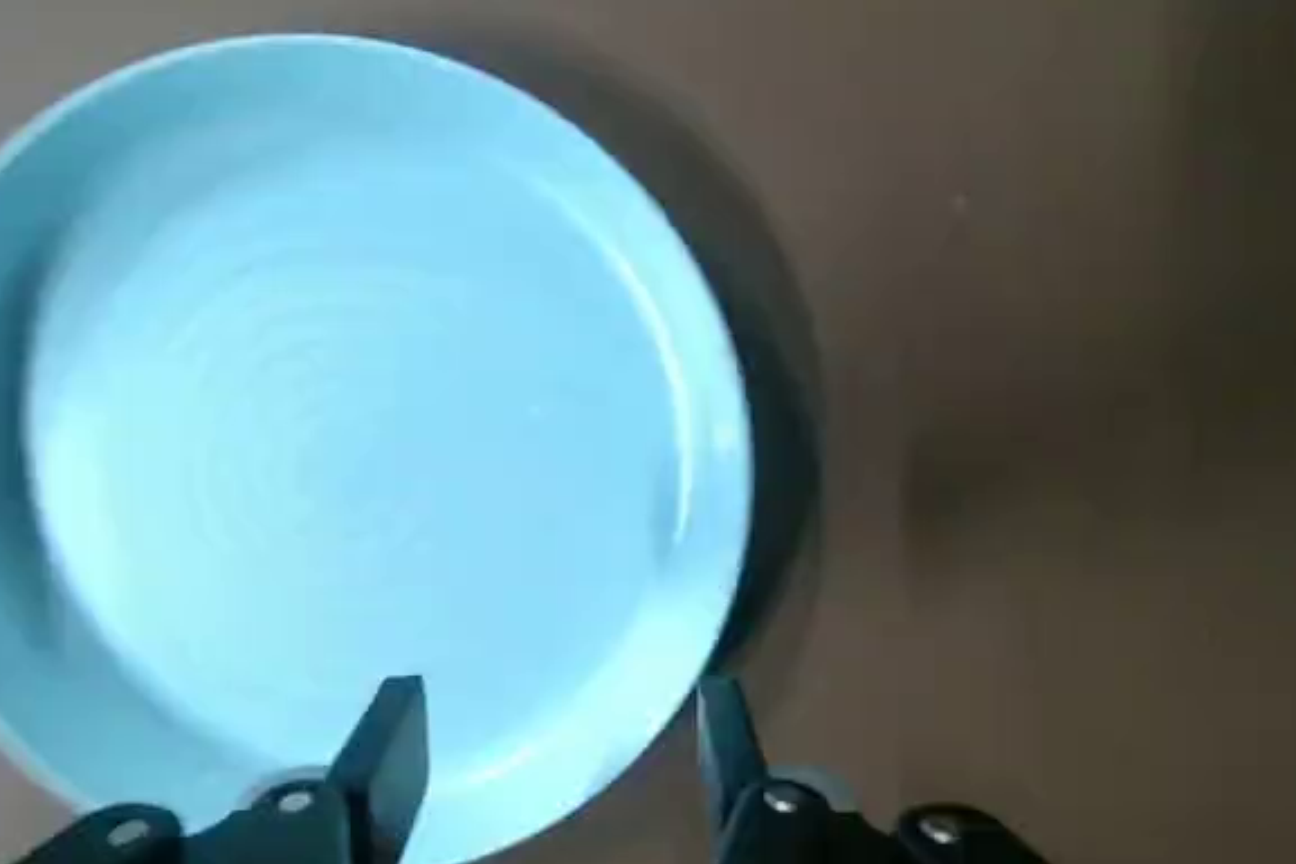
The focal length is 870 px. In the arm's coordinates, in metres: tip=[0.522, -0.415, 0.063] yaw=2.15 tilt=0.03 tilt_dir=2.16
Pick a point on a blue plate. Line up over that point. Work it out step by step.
Blue plate: at (320, 382)
Going straight down, the gripper lands at: (571, 613)
Offset right in the image ≈ -0.057 m
Offset up in the image ≈ 0.056 m
Image right, in the arm's axes = (cos(yaw), sin(yaw)) = (cos(2.15), sin(2.15)) = (-0.547, 0.837)
Image up, in the arm's axes = (-sin(yaw), cos(yaw)) = (-0.837, -0.547)
Move = offset right · image right + offset up · image up = -0.057 · (-0.547, 0.837) + 0.056 · (-0.837, -0.547) = (-0.016, -0.078) m
New position = tip + move = (0.522, -0.415) + (-0.016, -0.078) = (0.506, -0.493) m
Distance to move = √((-0.016)² + (-0.078)²) = 0.080 m
Lined up before the move (within 0.02 m)? 0.080 ≥ 0.02, so no
